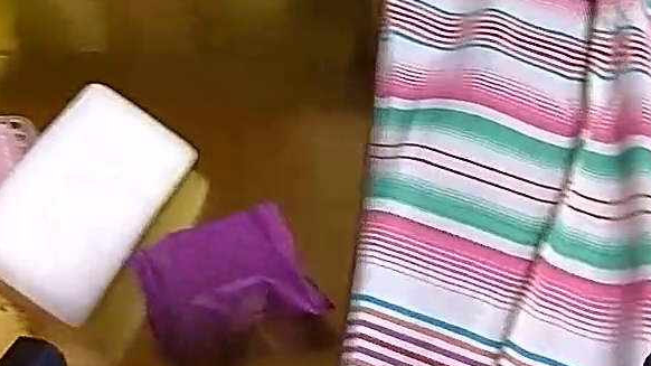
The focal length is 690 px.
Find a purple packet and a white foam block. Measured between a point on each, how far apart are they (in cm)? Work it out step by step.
Purple packet: pixel (216, 282), depth ≈ 22.7 cm
White foam block: pixel (73, 212), depth ≈ 25.1 cm
Difference across the image ≈ 6.5 cm
Depth difference = 25.1 − 22.7 = 2.4 cm
Total distance = √(difference across the image² + depth difference²) = √(6.5² + 2.4²) = 6.9 cm
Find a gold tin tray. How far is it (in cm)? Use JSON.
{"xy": [258, 65], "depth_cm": 34.8}
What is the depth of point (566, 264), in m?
0.258
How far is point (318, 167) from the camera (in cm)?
30.1
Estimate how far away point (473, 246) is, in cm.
26.7
